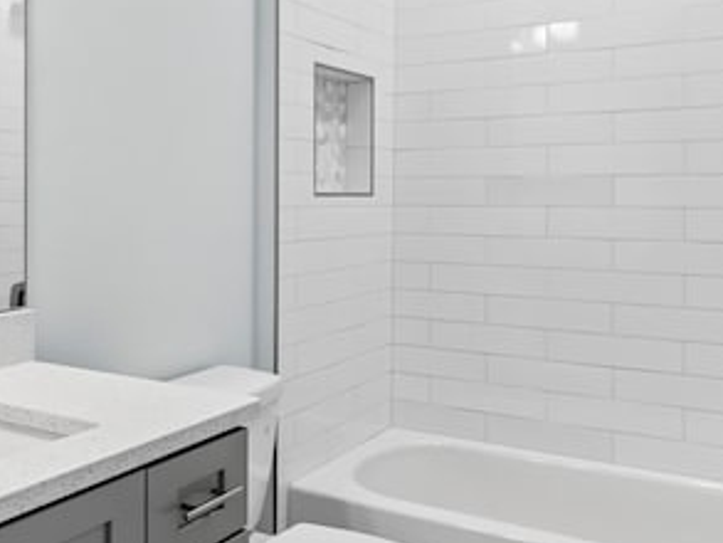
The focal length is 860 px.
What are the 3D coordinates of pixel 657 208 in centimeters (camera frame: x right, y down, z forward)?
(92, -21, 286)

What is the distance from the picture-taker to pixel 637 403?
293 centimetres

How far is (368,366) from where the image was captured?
3.07 m

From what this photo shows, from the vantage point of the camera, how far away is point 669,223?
285 cm

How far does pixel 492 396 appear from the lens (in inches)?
123

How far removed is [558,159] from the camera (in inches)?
117

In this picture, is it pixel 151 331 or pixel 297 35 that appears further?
pixel 297 35

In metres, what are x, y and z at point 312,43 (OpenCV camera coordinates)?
(-0.15, -0.71, 2.63)

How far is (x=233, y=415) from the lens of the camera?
1.37 m

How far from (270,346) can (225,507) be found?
114 cm

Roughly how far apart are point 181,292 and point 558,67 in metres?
1.55

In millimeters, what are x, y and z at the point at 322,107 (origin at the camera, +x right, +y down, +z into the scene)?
(-137, -558, 2904)

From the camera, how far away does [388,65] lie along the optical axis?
3125 mm

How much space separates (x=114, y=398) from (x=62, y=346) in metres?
0.43

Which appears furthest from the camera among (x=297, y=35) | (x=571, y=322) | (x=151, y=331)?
(x=571, y=322)

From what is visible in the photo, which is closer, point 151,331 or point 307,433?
point 151,331

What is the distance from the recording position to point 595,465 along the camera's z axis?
116 inches

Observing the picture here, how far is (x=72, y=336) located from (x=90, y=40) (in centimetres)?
64

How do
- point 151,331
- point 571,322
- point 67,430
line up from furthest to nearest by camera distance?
point 571,322, point 151,331, point 67,430

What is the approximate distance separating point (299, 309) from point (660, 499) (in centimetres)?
123

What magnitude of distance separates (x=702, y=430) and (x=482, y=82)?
130cm

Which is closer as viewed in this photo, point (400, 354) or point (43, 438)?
point (43, 438)

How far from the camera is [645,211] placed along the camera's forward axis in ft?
9.44
